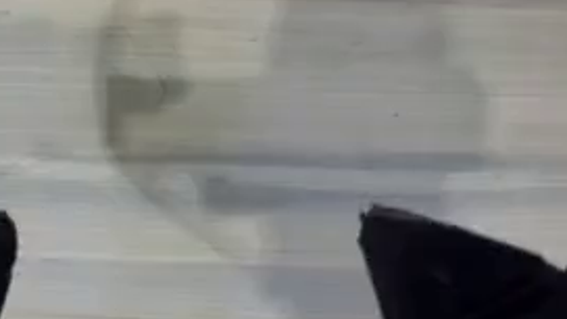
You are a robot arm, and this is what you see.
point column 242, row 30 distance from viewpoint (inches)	15.6
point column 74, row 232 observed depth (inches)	16.1
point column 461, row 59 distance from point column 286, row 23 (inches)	3.7
